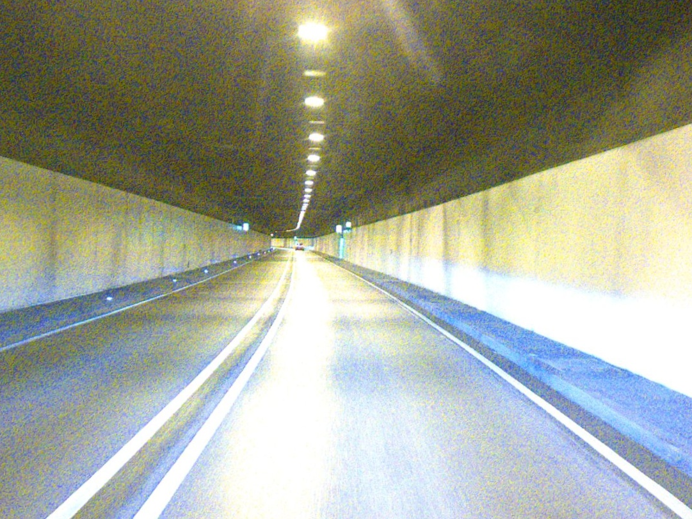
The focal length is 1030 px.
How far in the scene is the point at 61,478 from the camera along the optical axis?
22.5 feet

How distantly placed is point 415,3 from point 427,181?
807 inches

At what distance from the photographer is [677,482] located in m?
6.77

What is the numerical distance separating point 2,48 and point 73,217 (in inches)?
261

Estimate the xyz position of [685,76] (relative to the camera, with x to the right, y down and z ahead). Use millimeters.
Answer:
(3531, -1814, 10618)

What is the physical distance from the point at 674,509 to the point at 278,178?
2028 inches

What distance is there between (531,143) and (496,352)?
201 inches

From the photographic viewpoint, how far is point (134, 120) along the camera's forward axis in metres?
30.8

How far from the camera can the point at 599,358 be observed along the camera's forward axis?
13.1 m

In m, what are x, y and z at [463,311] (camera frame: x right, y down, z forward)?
(2.51, 1.06, 22.03)

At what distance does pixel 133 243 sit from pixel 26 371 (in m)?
20.6

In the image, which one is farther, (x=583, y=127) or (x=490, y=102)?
(x=490, y=102)

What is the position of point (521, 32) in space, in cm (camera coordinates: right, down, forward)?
(293, -360, 1711)

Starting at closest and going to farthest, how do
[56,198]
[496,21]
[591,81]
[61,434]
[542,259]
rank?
[61,434]
[591,81]
[496,21]
[542,259]
[56,198]

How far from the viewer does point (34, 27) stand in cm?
1767

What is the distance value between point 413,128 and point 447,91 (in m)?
7.83

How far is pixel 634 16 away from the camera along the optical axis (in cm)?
1252

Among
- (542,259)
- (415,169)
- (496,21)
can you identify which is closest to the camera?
(496,21)

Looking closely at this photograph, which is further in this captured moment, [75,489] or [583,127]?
[583,127]

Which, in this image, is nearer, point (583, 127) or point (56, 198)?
point (583, 127)

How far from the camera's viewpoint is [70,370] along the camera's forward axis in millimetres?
12530

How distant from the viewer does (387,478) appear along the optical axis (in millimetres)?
6856

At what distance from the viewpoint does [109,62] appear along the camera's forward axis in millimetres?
21001
